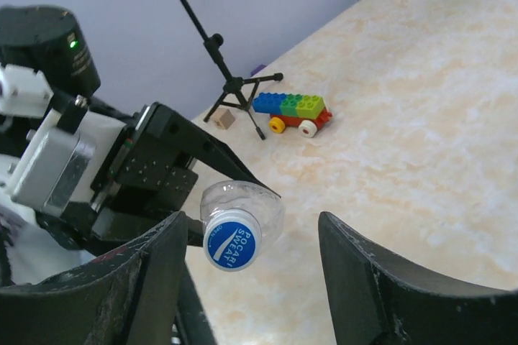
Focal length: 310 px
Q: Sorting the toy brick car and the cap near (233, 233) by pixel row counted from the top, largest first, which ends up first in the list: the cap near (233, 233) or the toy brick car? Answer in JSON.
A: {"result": "the cap"}
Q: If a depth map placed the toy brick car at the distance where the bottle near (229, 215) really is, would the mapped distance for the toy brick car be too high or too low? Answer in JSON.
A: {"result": "too low"}
